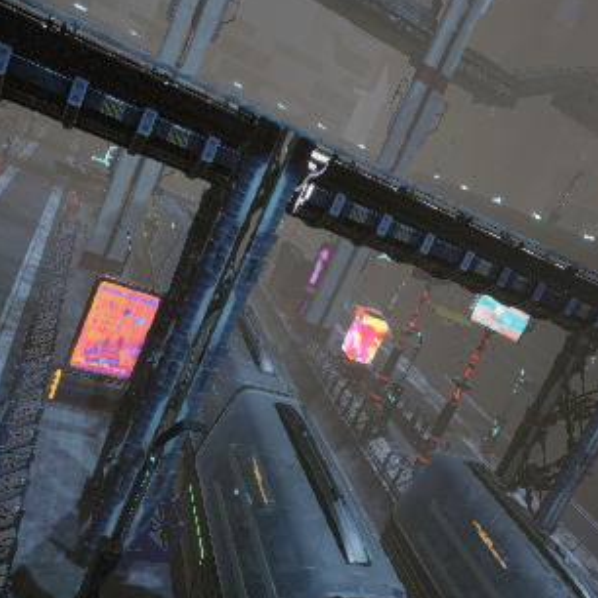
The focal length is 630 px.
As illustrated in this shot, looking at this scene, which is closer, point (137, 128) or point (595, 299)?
point (137, 128)

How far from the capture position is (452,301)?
169 ft

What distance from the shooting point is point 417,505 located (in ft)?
67.7

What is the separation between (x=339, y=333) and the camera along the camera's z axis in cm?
4734

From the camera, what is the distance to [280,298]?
153 ft

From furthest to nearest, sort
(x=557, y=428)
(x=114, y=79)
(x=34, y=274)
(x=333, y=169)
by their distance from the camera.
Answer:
(x=557, y=428) > (x=34, y=274) > (x=333, y=169) > (x=114, y=79)

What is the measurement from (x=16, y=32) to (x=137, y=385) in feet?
28.4

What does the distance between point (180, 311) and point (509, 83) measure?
3358cm

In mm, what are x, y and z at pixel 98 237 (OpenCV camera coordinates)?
(-11000, -3492, 36774)

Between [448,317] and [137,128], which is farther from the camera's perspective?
[448,317]

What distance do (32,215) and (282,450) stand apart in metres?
31.5

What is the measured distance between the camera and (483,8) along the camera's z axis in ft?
124

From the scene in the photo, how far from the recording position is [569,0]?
70.6m

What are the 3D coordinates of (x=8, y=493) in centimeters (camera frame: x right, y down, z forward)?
(-738, 503, 1719)

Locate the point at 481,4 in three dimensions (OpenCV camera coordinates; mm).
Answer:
(11368, -18094, 37372)

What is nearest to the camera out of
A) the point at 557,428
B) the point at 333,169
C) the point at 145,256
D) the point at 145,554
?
the point at 333,169

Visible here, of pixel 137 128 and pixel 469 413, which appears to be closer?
pixel 137 128

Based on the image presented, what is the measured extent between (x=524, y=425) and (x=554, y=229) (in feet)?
85.3

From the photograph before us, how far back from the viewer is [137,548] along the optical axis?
663 inches

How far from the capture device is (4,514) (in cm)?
1641

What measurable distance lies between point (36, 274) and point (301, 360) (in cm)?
1529

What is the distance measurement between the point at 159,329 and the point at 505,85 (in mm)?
33276

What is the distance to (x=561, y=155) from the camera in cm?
7354
